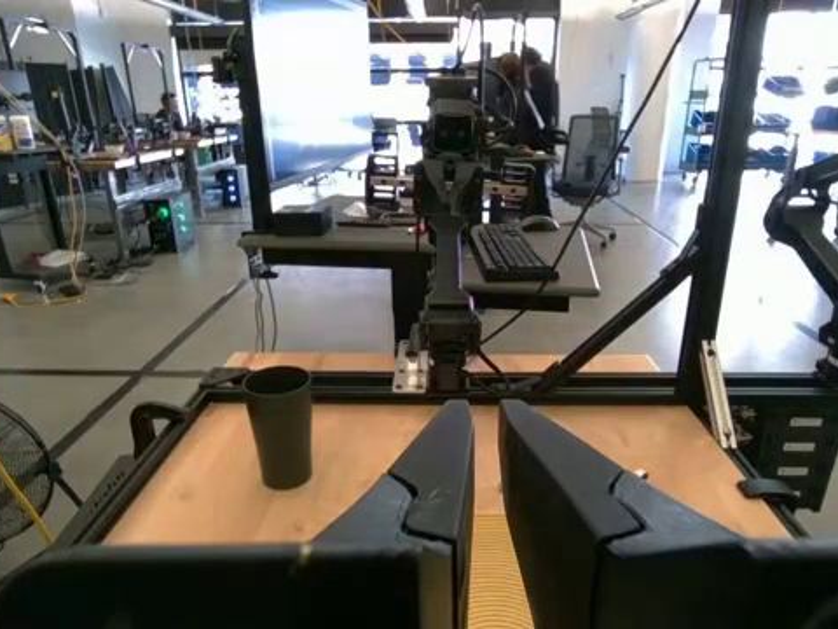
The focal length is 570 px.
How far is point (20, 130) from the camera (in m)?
3.632
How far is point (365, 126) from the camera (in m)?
1.749
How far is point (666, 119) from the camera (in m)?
5.065
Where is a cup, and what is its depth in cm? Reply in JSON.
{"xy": [276, 385], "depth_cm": 66.1}
